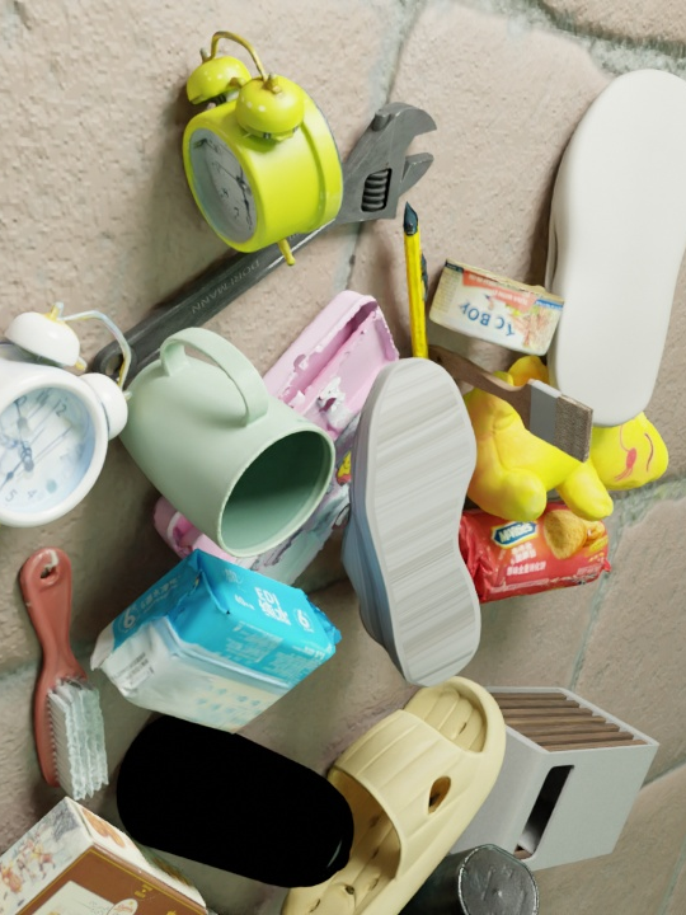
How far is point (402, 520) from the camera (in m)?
0.74
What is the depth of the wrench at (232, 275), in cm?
68.3
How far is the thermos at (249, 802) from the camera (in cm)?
81.0
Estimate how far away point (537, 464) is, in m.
0.86
